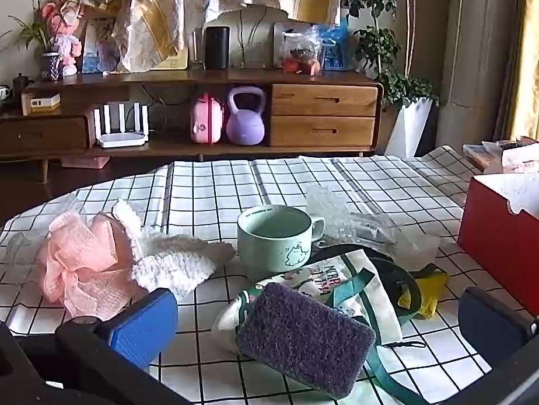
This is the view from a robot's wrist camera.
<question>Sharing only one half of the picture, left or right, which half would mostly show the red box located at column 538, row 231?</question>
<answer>right</answer>
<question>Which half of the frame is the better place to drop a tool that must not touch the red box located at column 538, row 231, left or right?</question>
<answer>left</answer>
